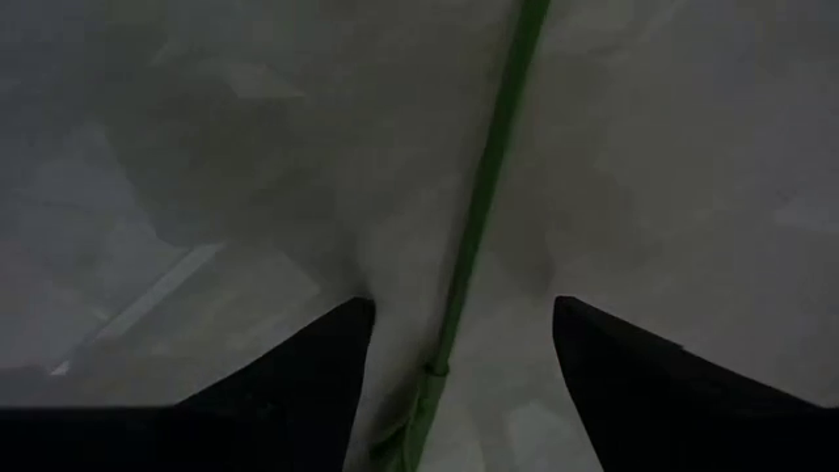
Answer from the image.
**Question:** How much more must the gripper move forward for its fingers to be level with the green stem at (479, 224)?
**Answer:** The fingertips would come level with the green stem at (479, 224) after a forward move of 5 mm.

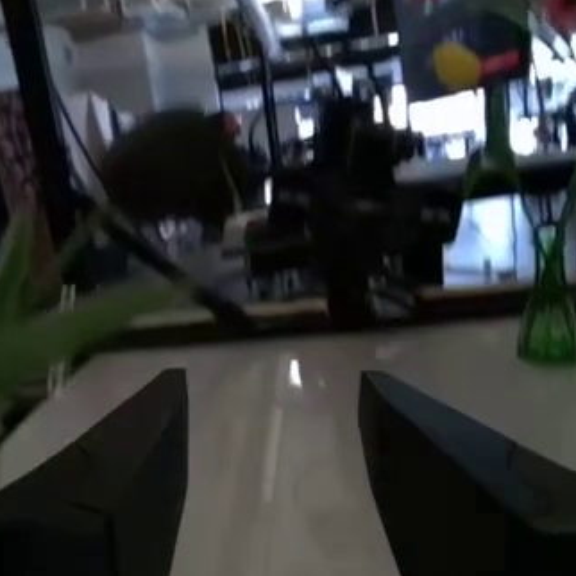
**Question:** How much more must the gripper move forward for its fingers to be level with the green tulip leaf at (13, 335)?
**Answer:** The fingertips would come level with the green tulip leaf at (13, 335) after a forward move of 56 mm.

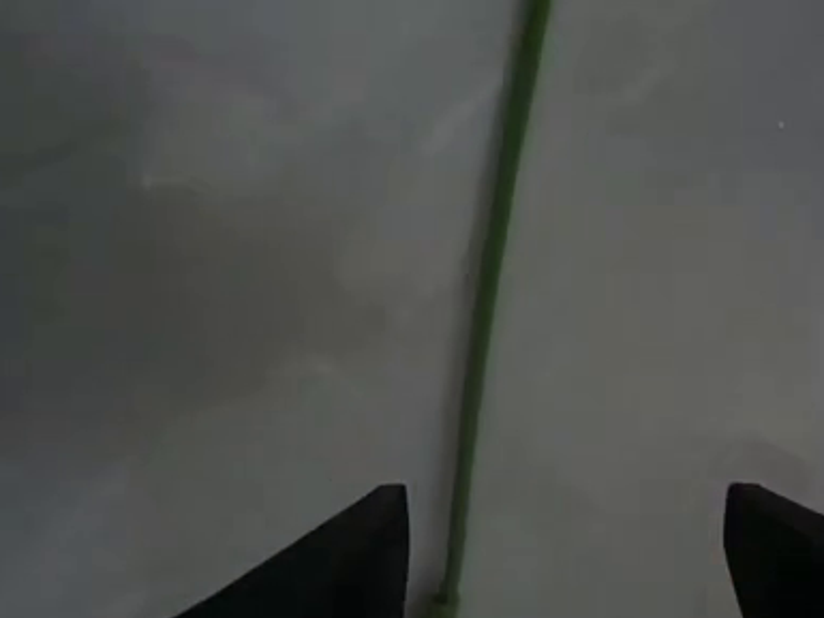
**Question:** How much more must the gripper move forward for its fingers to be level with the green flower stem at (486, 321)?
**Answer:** The fingertips would come level with the green flower stem at (486, 321) after a forward move of 64 mm.

